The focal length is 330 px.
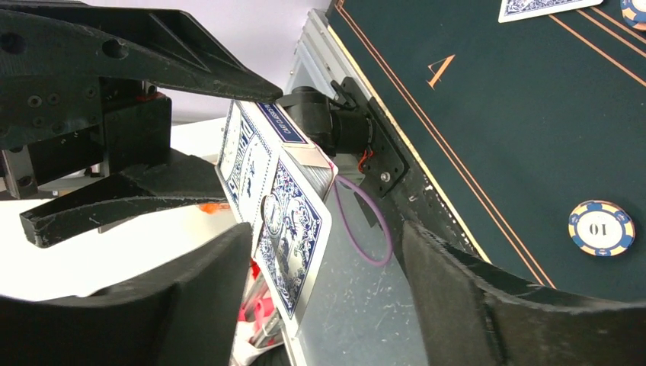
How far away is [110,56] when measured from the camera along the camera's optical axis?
0.144 metres

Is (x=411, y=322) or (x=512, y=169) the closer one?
(x=512, y=169)

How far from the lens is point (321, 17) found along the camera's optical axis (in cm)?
61.0

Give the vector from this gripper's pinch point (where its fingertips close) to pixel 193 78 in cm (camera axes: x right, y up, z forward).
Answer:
(-6.5, 8.0, 1.3)

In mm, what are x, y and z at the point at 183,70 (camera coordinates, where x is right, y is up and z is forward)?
(-70, 56, 158)

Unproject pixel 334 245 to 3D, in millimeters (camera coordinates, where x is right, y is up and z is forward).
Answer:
(9, -103, 586)

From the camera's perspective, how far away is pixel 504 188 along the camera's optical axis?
0.326m

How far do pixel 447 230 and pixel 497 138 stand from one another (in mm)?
119

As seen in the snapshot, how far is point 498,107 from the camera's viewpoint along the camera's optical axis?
0.327 metres

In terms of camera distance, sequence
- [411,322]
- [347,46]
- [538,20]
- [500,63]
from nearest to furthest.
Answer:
[538,20]
[500,63]
[411,322]
[347,46]

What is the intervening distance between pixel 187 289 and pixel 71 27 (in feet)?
0.408

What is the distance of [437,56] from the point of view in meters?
0.388

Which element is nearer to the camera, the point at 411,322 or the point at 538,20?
the point at 538,20

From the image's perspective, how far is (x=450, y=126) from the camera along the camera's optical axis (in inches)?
14.82

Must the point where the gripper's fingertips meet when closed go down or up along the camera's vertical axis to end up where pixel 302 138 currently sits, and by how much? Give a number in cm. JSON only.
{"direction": "up", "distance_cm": 4.9}

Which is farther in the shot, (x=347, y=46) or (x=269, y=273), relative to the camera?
(x=347, y=46)

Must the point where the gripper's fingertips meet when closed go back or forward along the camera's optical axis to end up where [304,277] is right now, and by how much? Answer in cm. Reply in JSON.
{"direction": "back", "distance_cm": 2.5}

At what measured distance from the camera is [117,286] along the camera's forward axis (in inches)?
2.98

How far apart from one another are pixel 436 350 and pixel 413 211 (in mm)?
337

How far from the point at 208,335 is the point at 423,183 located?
35.9 cm

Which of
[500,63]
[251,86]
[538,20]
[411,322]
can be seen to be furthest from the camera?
[411,322]

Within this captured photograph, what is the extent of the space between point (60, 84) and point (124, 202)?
0.067m

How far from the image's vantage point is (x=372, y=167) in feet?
1.597

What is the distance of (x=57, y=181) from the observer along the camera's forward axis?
19.0 centimetres

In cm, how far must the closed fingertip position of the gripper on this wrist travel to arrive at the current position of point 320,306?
53.2

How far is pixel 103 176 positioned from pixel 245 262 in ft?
0.437

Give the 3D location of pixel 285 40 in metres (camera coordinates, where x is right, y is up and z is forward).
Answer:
(-0.088, 0.295, 0.660)
